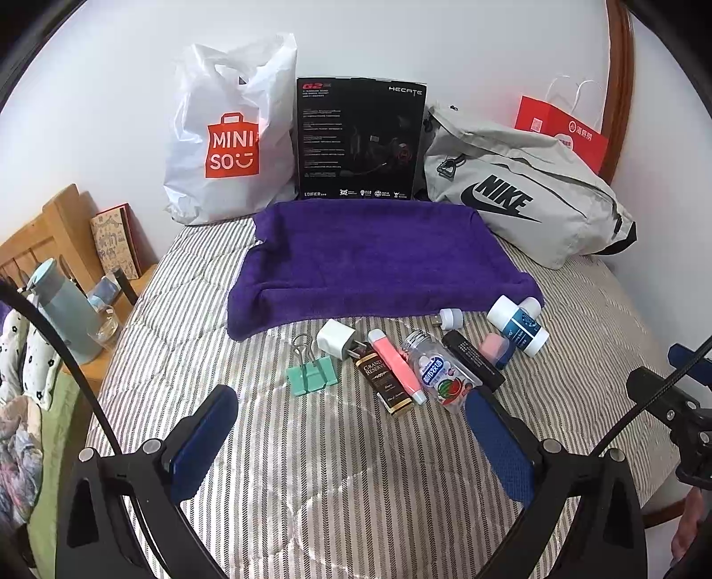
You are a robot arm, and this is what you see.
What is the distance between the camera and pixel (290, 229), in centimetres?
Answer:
39.1 cm or so.
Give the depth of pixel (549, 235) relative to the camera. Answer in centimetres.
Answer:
Estimated at 34.1 cm.
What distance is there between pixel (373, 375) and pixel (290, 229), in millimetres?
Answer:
About 259 mm, straight-line.
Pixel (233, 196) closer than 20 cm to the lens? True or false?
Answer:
False.
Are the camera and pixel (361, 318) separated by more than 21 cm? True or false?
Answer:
True.
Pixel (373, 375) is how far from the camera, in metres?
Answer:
Estimated at 0.240 m.
